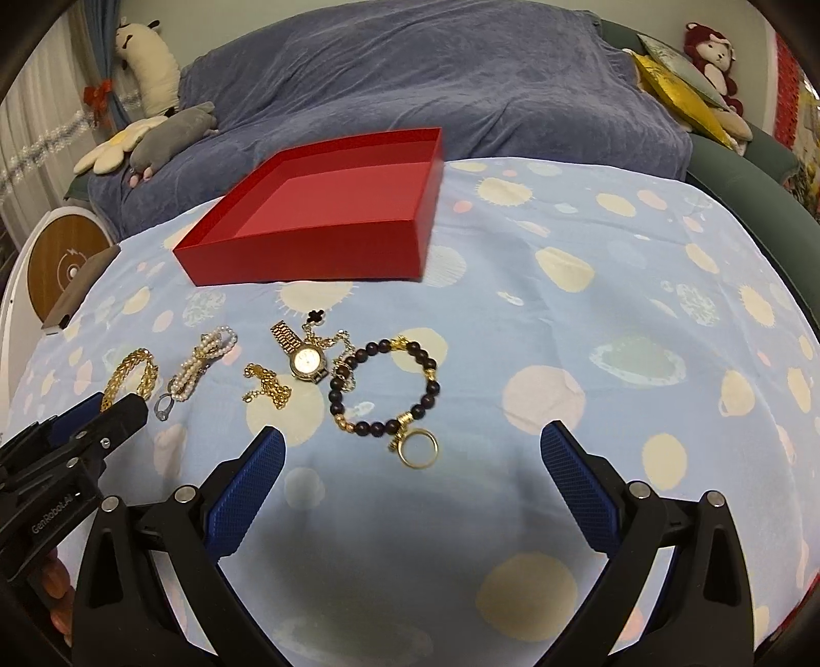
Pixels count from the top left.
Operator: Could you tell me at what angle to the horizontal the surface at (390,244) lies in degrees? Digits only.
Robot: 88
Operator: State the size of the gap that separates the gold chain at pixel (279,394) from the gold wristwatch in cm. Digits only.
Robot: 0.9
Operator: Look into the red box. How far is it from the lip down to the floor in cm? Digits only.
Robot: 4.7
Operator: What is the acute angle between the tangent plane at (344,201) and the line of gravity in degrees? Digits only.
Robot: 89
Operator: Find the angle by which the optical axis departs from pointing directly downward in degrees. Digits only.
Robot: 40
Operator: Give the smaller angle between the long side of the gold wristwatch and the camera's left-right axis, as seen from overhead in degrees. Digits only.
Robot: 39
